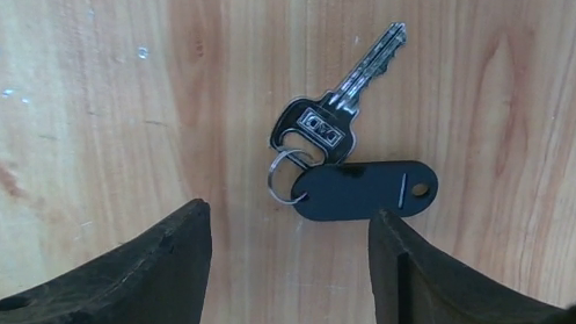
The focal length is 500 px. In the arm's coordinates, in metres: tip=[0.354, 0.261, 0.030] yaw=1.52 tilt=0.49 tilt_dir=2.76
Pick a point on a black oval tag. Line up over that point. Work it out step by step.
Black oval tag: at (364, 193)
Where the gripper would land: (282, 190)
Error right in the image ≈ 0.026 m
Error up in the image ≈ -0.001 m
Image right, in the arm's axes = (cos(yaw), sin(yaw)) = (cos(1.52), sin(1.52)) = (0.051, 0.999)
Image up, in the arm's axes = (-sin(yaw), cos(yaw)) = (-0.999, 0.051)
Move = error right * image right + error up * image up = 0.026 * (0.051, 0.999) + (-0.001) * (-0.999, 0.051) = (0.002, 0.026) m
New position = tip + move = (0.354, 0.261) + (0.002, 0.026) = (0.356, 0.287) m
Distance to move = sqrt(0.002^2 + 0.026^2) = 0.026 m
Already lined up (within 0.02 m)? 0.026 >= 0.02, so no
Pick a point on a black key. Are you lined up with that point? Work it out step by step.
Black key: at (335, 116)
Where the gripper would land: (282, 190)
Error right in the image ≈ 0.018 m
Error up in the image ≈ 0.025 m
Image right, in the arm's axes = (cos(yaw), sin(yaw)) = (cos(1.52), sin(1.52)) = (0.051, 0.999)
Image up, in the arm's axes = (-sin(yaw), cos(yaw)) = (-0.999, 0.051)
Move = error right * image right + error up * image up = 0.018 * (0.051, 0.999) + 0.025 * (-0.999, 0.051) = (-0.024, 0.019) m
New position = tip + move = (0.354, 0.261) + (-0.024, 0.019) = (0.330, 0.280) m
Distance to move = sqrt((-0.024)^2 + 0.019^2) = 0.031 m
Lined up (within 0.02 m)? 0.031 >= 0.02, so no
